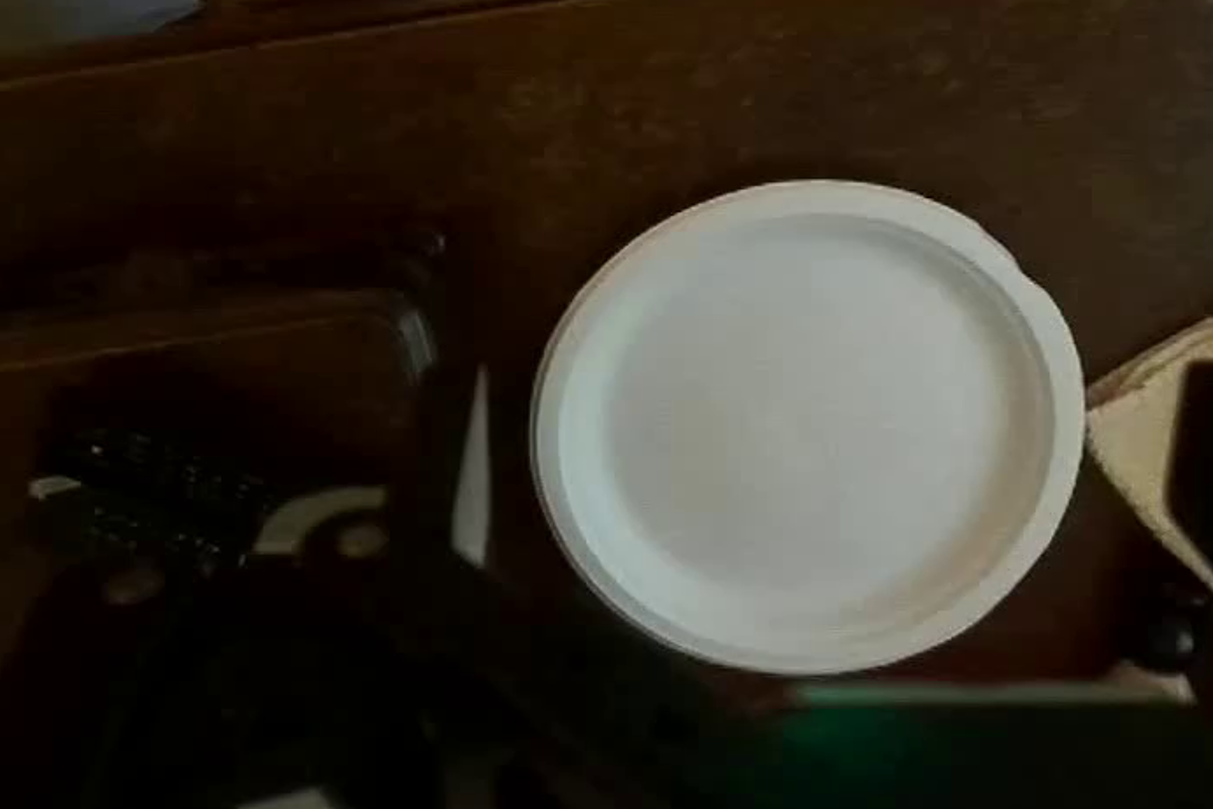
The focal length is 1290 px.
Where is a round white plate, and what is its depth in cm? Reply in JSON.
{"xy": [808, 406], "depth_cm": 61.6}
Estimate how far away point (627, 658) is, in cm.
9.1
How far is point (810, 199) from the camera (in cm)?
56.2
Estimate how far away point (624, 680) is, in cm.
8.9
